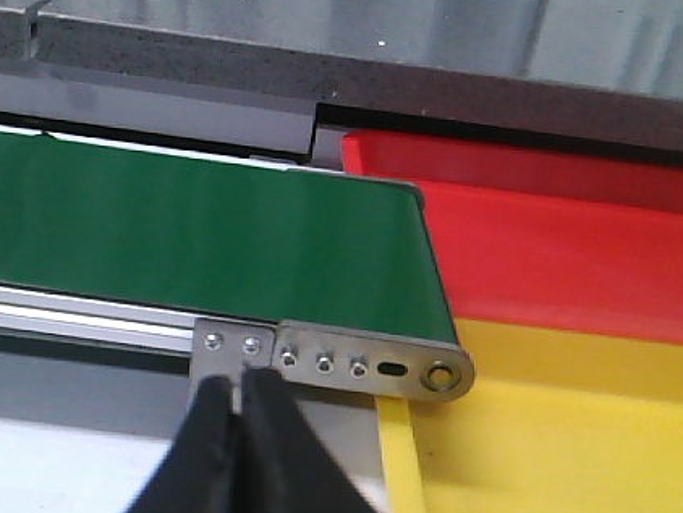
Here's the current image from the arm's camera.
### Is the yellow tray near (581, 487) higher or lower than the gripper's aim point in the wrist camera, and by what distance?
Down by 164 mm

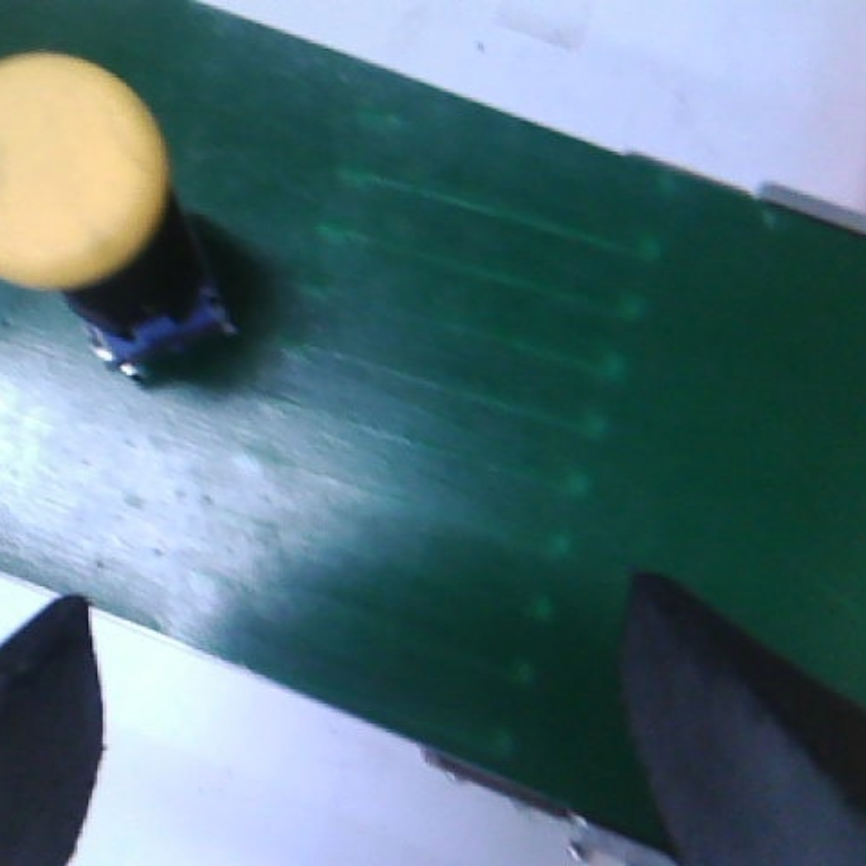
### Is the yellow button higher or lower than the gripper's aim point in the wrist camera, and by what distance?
Up by 61 mm

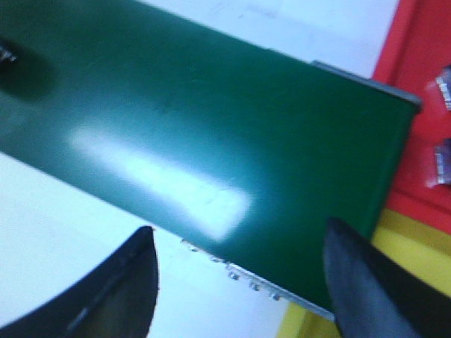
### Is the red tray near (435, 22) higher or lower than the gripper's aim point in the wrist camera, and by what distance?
Up by 61 mm

